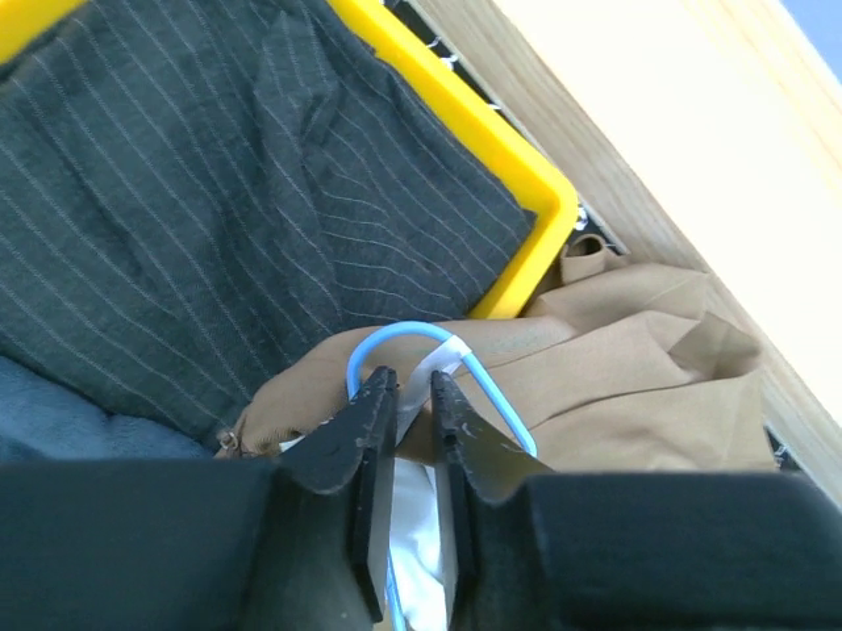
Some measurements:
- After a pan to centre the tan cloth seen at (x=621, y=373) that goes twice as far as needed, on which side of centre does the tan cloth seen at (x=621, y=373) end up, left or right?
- Left
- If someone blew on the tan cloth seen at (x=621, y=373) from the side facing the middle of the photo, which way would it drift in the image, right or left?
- Right
